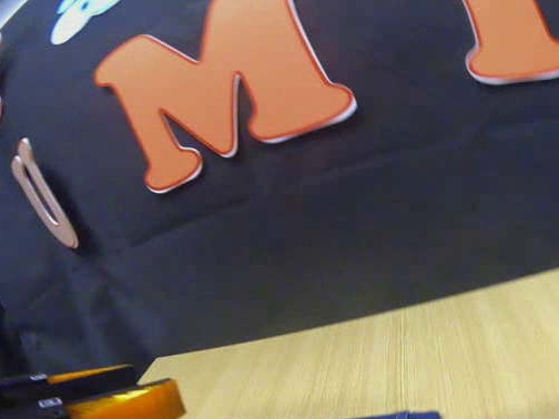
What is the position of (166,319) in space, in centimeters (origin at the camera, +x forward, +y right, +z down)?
(71.9, -25.8, 25.4)

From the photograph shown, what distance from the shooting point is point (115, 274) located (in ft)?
2.277

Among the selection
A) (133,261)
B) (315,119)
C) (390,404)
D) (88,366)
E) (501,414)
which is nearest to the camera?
(501,414)

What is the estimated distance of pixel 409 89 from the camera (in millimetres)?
414

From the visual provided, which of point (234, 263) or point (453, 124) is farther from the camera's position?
point (234, 263)

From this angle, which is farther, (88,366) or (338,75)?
(88,366)

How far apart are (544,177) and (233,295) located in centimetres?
57.3

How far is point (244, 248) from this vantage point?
1.911 ft

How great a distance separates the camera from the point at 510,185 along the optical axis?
0.435 meters

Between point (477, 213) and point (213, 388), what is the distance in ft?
1.893

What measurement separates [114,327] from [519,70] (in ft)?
3.254

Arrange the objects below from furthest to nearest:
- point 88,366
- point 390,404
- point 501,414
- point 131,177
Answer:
point 88,366 > point 131,177 > point 390,404 > point 501,414

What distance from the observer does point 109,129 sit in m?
0.535

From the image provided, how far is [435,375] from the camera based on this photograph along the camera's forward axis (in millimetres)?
380

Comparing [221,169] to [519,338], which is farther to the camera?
[221,169]

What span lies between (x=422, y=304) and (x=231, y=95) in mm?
498

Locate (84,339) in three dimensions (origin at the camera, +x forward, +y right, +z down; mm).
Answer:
(792, -548, 340)

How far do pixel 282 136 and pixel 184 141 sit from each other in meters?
0.147

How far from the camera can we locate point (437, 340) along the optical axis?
1.480ft

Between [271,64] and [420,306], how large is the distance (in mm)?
506

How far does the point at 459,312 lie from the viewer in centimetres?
49.7

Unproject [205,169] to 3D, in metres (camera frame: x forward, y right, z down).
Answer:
(0.524, -0.112, -0.071)

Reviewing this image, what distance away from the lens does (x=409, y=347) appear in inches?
18.33
